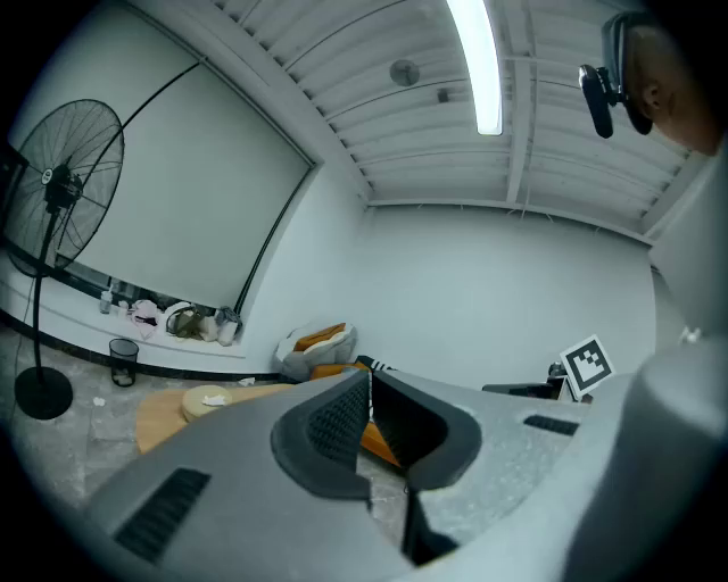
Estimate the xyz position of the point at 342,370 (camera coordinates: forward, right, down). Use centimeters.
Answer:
(155.8, -22.6, 80.6)

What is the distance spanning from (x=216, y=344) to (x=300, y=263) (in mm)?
1148

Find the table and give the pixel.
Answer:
(158,415)

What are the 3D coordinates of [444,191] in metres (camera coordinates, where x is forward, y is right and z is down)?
(1.936, 1.000, -1.230)

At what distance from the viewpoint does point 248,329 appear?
4.638 ft

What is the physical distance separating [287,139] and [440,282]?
2292 mm

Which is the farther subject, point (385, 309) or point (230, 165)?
point (385, 309)

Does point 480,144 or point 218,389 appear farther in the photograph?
point 480,144

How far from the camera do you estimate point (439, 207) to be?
2.046 m

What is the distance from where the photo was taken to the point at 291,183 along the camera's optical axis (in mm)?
1684

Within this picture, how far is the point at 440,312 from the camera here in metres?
1.663

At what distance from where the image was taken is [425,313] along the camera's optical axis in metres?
1.730

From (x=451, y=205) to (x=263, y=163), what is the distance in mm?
2227

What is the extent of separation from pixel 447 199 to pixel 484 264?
907 millimetres

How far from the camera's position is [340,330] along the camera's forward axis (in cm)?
167.1

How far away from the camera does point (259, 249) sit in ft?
5.273

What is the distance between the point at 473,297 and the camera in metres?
1.554

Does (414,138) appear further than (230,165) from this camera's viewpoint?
Yes
